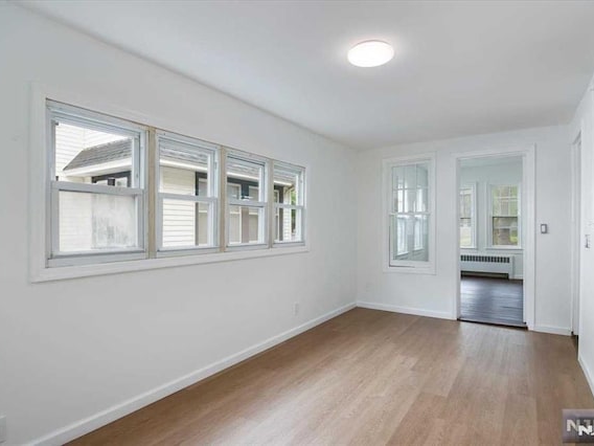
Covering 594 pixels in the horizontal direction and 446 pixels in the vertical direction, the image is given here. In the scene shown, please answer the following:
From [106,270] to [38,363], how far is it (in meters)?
0.63

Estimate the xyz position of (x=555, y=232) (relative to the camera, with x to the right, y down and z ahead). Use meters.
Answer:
(3.26, 0.12, 4.15)

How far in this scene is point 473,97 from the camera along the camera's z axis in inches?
128

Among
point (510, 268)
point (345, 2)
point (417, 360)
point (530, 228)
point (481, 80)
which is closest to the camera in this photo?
point (345, 2)

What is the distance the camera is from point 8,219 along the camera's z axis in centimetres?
194

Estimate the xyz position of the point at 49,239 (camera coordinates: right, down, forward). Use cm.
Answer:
(-152, 10, 212)

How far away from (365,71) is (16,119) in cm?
237

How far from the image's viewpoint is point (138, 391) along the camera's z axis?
8.35 ft

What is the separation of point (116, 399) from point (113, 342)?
0.41m

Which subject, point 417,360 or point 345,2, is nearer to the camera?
point 345,2

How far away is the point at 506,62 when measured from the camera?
99.8 inches

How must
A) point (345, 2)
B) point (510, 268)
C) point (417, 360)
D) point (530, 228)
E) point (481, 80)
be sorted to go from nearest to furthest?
point (345, 2) < point (481, 80) < point (417, 360) < point (530, 228) < point (510, 268)

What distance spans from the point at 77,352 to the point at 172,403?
2.68ft

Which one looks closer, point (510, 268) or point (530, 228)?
point (530, 228)

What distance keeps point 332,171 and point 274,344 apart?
2579mm

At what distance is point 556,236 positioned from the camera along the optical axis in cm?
415

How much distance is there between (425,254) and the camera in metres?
5.16

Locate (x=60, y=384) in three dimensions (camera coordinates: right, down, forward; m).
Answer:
(-1.46, 0.99, 2.13)

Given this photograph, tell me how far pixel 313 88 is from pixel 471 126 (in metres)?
2.35

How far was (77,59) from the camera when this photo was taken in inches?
87.8

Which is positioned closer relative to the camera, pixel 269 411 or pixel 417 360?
pixel 269 411

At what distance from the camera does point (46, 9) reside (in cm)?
202

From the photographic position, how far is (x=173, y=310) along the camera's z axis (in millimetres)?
2780
